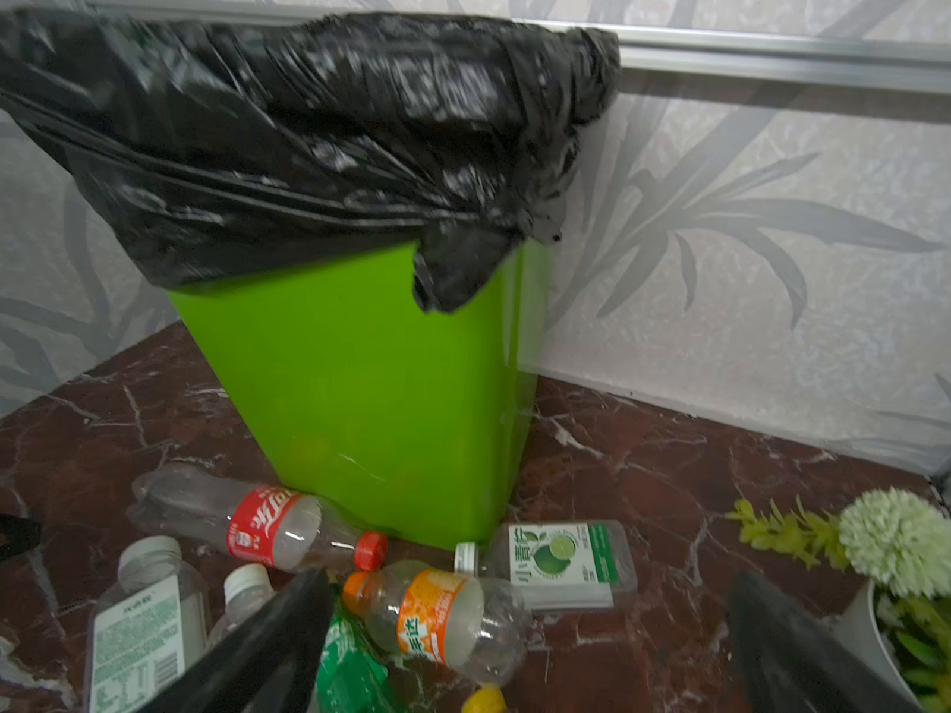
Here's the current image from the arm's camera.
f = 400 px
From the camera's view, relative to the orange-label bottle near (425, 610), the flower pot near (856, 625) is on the right.
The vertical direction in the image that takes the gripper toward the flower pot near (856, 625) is down.
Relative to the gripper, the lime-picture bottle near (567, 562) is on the right.
